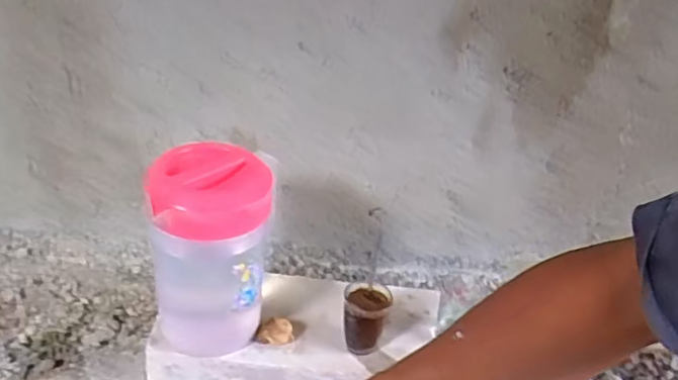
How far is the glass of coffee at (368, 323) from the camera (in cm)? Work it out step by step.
Edges: (365, 282), (365, 355)
True span ≈ 10.2 cm
Span in pixels = 355 − 282 = 73 px
Focal length ≈ 600 px
Distance from the camera = focal length × true span / span in pixels = 600 × 10.2 / 73 = 83.8 cm
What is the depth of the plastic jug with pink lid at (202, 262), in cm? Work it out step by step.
Edges: (209, 141), (209, 357)
True span ≈ 28.7 cm
Span in pixels = 357 − 141 = 216 px
Distance from the camera = focal length × true span / span in pixels = 600 × 28.7 / 216 = 79.7 cm
